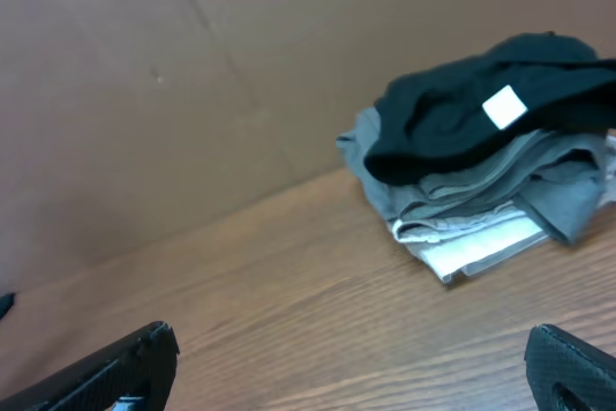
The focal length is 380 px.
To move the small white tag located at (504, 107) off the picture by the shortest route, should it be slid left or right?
right
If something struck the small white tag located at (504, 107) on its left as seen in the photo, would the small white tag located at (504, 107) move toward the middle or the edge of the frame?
the edge
